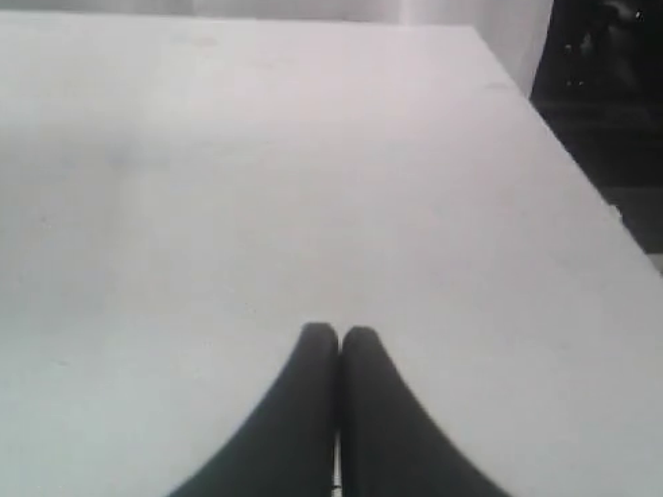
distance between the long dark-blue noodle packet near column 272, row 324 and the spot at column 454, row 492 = Not in this picture
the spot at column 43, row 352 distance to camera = 32.9cm
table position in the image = column 182, row 174
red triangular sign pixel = No red triangular sign visible
